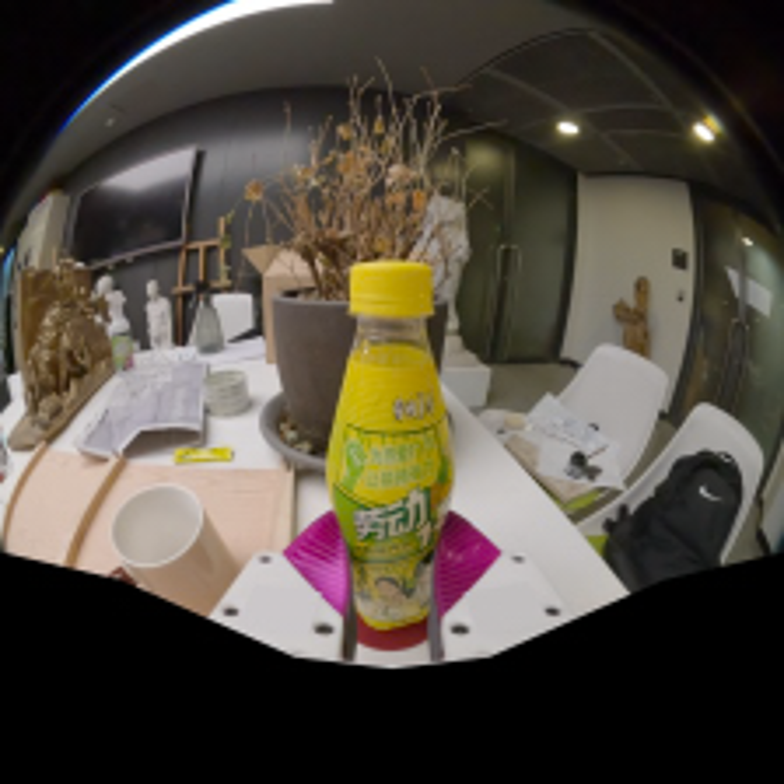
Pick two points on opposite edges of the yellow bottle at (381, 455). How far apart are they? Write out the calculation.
Real size: about 4.3 cm
Endpoints: (330, 455), (449, 455)
Size in the image = 449 - 330 = 119 px
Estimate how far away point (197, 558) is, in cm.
13.8
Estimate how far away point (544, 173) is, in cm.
252.1
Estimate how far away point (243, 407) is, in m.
0.478
